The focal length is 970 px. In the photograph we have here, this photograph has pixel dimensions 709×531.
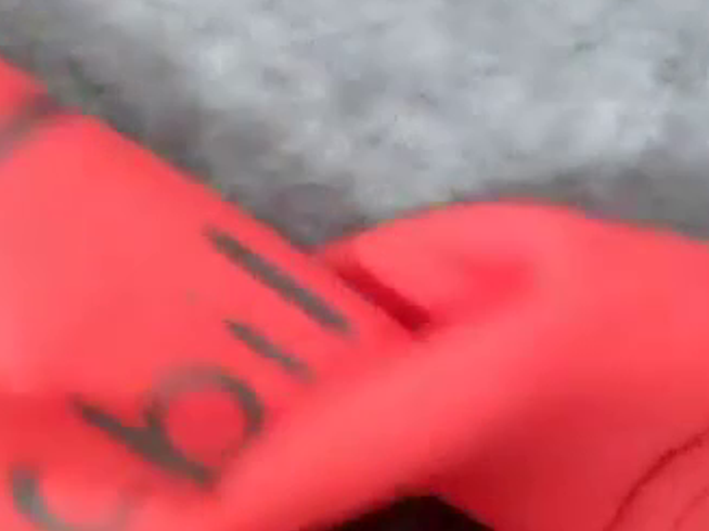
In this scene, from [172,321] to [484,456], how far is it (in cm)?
3.7

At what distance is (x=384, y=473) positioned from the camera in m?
0.109

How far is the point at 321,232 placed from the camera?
0.108 m

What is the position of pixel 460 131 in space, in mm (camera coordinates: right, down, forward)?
(11, -14, 105)

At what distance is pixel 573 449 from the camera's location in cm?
10.7

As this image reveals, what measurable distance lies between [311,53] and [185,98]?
0.014 metres

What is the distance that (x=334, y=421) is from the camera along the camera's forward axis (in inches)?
4.20

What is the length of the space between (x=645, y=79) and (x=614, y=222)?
0.015m

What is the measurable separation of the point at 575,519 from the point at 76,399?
2.27 inches

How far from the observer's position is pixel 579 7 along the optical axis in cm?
10.1

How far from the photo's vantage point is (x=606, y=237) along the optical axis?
0.096 m

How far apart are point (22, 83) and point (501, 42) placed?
47 mm

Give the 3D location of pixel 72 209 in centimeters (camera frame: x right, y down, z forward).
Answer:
(-2.8, -0.5, 10.4)

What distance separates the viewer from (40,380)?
0.109 metres

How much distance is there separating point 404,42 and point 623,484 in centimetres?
5.5

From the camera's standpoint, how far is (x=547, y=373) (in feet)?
0.329

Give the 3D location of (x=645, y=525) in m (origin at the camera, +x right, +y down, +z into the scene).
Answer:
(0.034, 0.030, 0.109)

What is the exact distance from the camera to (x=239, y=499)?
0.365 ft
